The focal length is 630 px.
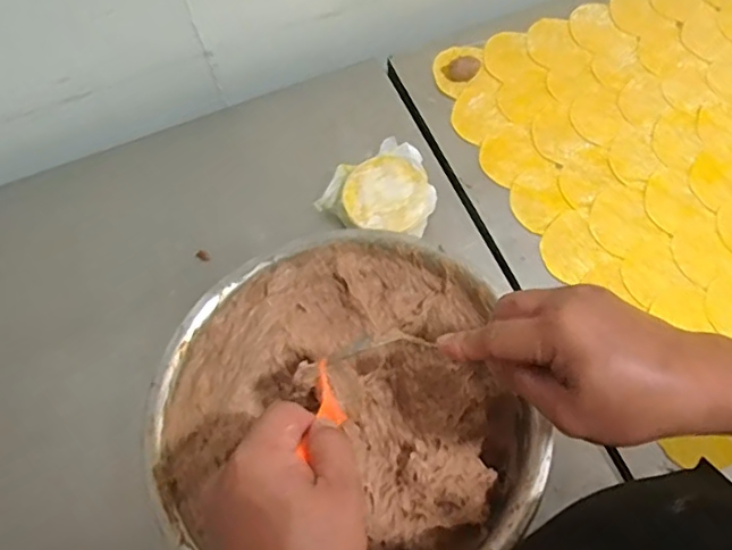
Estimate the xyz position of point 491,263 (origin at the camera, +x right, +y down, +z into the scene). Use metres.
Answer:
(0.126, -0.012, 0.628)

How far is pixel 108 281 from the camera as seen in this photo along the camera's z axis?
2.176ft

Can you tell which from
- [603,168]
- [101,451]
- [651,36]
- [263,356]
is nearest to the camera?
[263,356]

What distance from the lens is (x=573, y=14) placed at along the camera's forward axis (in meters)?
0.774

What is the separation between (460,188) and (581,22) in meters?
0.288

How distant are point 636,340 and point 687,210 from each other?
379 millimetres

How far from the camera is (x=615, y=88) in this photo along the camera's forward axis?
712 mm

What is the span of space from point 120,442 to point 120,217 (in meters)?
0.233

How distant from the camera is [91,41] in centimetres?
68.1

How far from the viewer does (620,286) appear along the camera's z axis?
0.604 metres

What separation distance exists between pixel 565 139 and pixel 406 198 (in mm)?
203

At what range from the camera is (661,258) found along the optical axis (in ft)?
2.019

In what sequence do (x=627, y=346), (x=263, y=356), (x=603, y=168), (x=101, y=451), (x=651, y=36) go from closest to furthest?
(x=627, y=346), (x=263, y=356), (x=101, y=451), (x=603, y=168), (x=651, y=36)

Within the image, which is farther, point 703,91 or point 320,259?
point 703,91

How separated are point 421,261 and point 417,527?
0.203 meters

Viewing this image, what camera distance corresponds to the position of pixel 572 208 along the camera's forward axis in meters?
0.649

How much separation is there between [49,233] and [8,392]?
0.166m

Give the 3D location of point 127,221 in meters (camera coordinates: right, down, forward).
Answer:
(-0.250, -0.057, 0.688)

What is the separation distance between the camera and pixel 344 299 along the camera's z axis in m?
0.523

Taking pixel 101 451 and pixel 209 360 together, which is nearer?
pixel 209 360

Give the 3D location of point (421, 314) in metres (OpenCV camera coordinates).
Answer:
(0.045, 0.032, 0.512)

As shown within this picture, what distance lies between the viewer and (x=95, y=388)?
620 millimetres

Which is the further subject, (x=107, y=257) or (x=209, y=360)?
(x=107, y=257)
